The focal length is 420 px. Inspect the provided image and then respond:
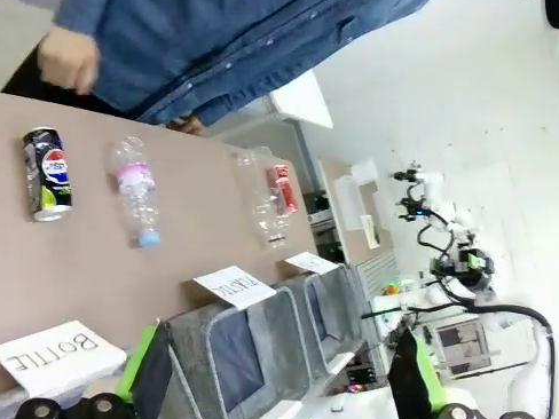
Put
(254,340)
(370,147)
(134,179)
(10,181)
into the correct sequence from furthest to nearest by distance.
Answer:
(370,147) > (254,340) > (134,179) > (10,181)

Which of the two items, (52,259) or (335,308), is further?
(335,308)

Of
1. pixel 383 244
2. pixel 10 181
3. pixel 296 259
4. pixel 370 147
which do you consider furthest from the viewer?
pixel 370 147

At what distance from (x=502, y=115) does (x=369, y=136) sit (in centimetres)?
118.4

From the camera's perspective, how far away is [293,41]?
65.2 cm

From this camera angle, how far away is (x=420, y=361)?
0.410 ft

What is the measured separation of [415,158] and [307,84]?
1888mm

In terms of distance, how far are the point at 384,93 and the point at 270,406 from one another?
3.221 meters

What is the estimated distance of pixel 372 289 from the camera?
7.110 ft

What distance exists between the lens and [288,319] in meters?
0.792

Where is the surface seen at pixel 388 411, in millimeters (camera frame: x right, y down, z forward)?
(276, 491, 914)

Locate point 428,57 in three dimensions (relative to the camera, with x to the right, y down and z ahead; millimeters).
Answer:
(1294, -1316, 3274)

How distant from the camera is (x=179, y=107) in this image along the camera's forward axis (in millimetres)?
770

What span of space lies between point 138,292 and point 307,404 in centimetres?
67.7

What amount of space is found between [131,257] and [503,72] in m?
3.423

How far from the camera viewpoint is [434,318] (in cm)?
263.1

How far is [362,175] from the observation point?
2636mm

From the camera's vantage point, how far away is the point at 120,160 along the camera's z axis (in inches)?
23.80

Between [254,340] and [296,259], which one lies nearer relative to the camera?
[254,340]

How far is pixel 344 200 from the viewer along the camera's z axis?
2.207m

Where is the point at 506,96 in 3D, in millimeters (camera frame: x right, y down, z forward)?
(1884, -953, 3006)

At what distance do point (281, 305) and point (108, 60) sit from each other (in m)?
0.560

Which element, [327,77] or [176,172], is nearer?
[176,172]
